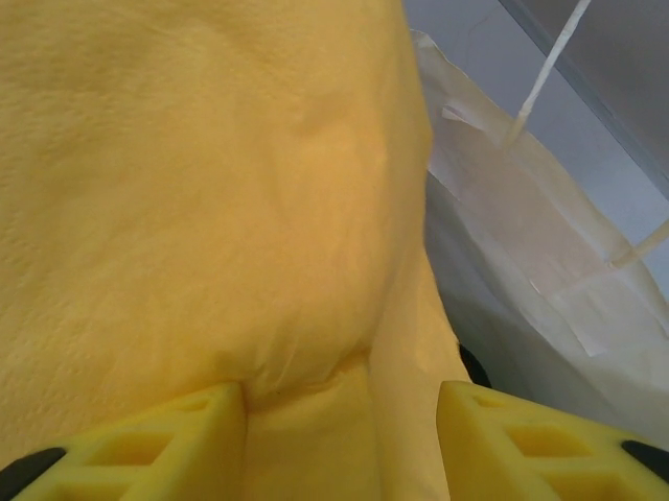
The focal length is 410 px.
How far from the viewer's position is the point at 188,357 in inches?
3.43

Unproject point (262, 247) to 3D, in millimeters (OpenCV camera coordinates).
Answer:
(-16, 0, 92)

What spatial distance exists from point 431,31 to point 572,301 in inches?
17.44

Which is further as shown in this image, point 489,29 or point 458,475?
point 489,29

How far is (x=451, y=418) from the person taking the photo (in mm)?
83

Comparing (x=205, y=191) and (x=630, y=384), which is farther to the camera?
(x=630, y=384)

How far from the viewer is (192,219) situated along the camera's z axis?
0.297ft

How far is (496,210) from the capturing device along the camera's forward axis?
20.1cm

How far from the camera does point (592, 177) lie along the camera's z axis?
1.518 ft

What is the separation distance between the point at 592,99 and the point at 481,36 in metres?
0.161

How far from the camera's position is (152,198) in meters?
0.089

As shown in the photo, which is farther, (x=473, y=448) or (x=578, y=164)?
(x=578, y=164)

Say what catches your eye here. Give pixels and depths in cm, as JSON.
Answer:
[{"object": "napkin", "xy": [210, 188], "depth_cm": 9.2}]

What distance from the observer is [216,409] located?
0.252ft

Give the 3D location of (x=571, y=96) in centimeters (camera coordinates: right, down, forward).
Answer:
(28.6, -18.7, 49.4)

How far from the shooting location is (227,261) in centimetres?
9.0

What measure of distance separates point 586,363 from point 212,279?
0.184m

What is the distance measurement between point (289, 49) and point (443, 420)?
89mm
